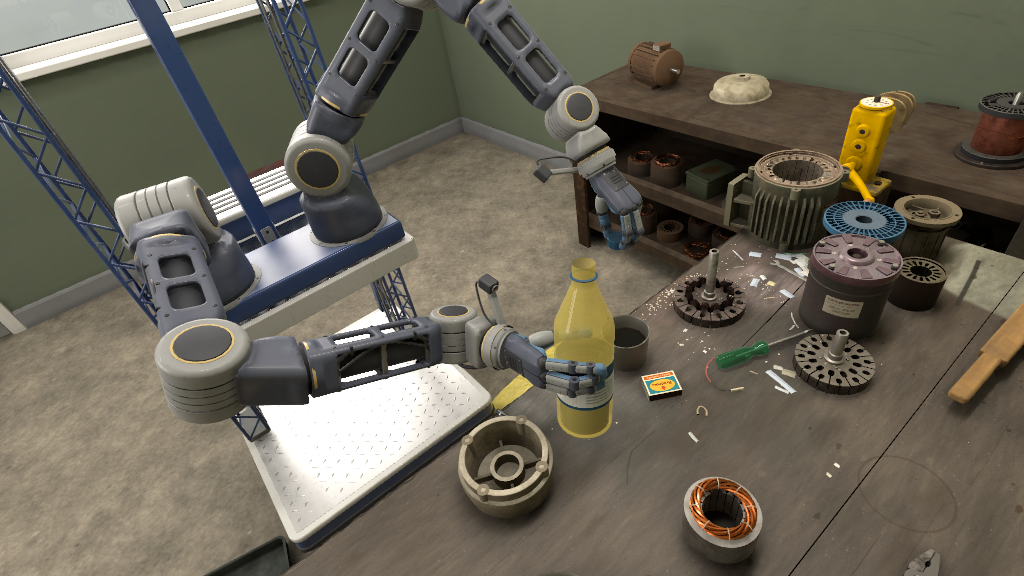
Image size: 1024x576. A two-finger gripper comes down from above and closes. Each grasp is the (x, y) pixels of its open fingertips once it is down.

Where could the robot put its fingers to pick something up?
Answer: [[637, 390], [683, 381]]

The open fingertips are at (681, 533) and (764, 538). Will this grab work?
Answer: Yes

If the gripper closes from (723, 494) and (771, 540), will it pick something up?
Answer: No

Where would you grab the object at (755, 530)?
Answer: [[680, 506], [762, 535]]

